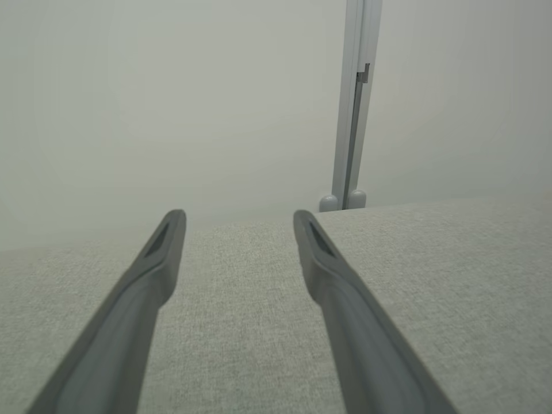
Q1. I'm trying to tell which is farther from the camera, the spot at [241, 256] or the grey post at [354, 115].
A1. grey post at [354, 115]

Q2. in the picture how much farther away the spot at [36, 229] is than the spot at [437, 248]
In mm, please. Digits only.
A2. 286

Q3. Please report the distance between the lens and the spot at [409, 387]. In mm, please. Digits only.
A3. 53

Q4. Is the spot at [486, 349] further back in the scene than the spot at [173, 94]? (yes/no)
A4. No.

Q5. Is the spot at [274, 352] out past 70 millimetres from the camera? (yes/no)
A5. Yes.

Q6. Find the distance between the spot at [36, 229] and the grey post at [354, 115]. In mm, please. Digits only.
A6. 693

